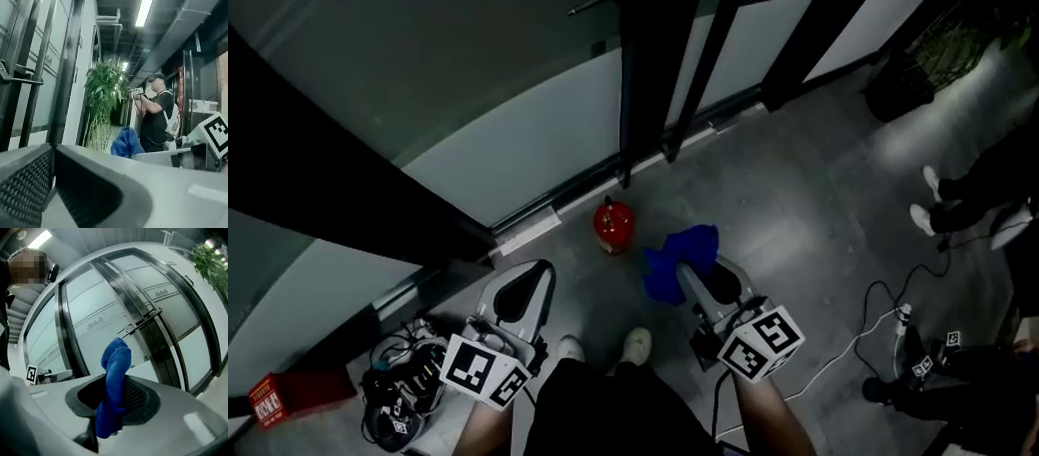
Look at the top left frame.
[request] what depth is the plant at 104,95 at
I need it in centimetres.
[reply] 197.2
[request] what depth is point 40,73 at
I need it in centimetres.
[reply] 67.1
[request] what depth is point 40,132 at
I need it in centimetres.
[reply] 108.2
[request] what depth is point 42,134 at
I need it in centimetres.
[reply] 113.0
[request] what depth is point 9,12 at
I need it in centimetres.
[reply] 42.6
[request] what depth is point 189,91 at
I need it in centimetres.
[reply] 342.5
